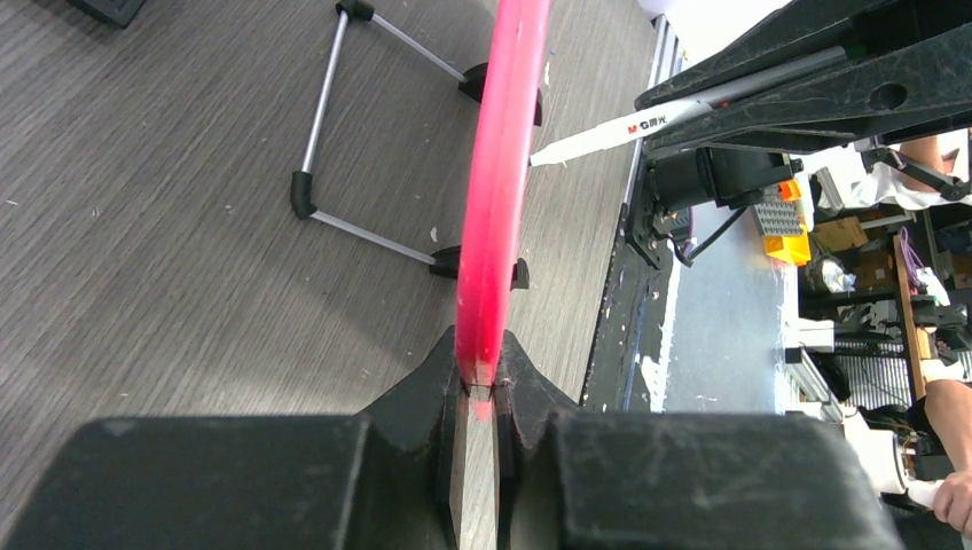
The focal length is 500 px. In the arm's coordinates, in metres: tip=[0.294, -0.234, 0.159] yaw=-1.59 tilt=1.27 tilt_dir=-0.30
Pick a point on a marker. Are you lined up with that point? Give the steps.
Marker: at (639, 125)
Going straight down, the gripper lands at: (287, 372)
Offset right in the picture ≈ 0.058 m
Offset up in the picture ≈ 0.086 m
Picture right, in the arm's axes = (cos(yaw), sin(yaw)) = (cos(-1.59), sin(-1.59)) = (-0.019, -1.000)
Picture up, in the arm's axes = (-sin(yaw), cos(yaw)) = (1.000, -0.019)
Move = offset right × picture right + offset up × picture up = 0.058 × (-0.019, -1.000) + 0.086 × (1.000, -0.019) = (0.085, -0.060) m
New position = tip + move = (0.294, -0.234) + (0.085, -0.060) = (0.379, -0.294) m
Distance to move = √(0.085² + (-0.060)²) = 0.104 m
Lined up (within 0.02 m)? 0.104 ≥ 0.02, so no
